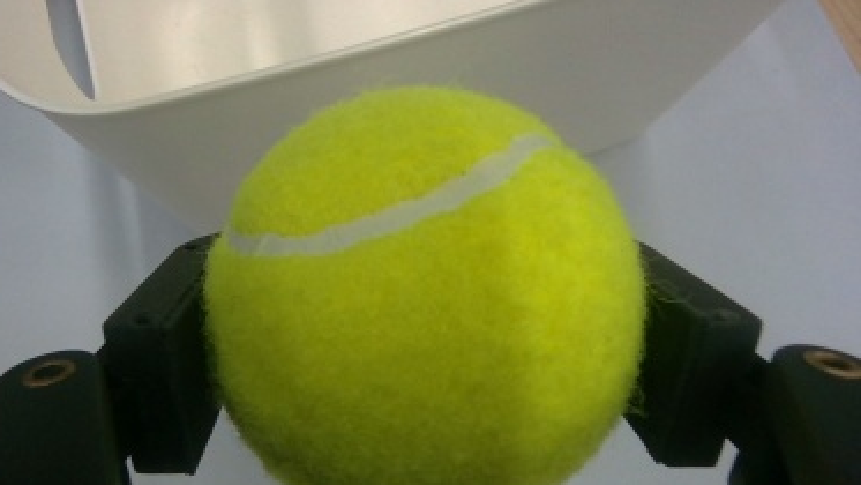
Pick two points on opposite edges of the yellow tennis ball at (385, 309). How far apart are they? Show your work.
Actual span ≈ 6.5 cm
Endpoints: (206, 309), (645, 309)
Apparent span = 645 − 206 = 439 px
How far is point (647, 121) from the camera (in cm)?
23.2
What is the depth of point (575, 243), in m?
0.066
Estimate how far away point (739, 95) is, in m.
0.270
